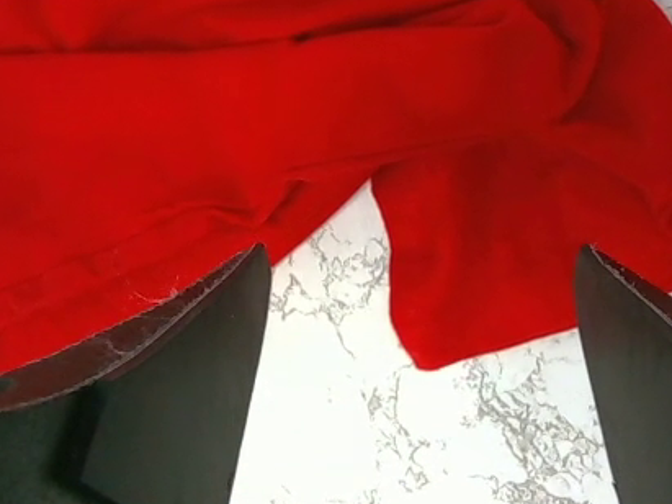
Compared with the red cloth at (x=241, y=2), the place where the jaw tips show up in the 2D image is lower.
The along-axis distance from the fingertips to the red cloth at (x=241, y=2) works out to 98 millimeters.
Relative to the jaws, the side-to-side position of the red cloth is 59 millimeters left.
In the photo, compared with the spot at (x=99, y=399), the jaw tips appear higher.
